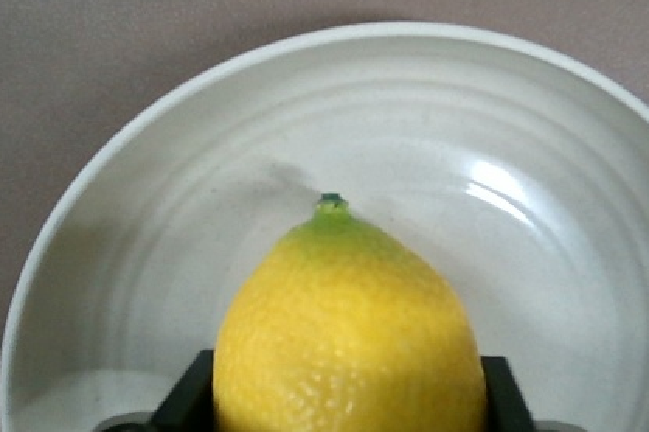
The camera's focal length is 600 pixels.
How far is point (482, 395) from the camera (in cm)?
13.2
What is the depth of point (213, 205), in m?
0.154
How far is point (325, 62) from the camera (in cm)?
14.1
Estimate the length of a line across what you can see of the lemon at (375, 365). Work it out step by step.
Actual size ≈ 5.8 cm
Edge pixels: (215, 365), (480, 365)
Apparent size = 480 − 215 = 265 px
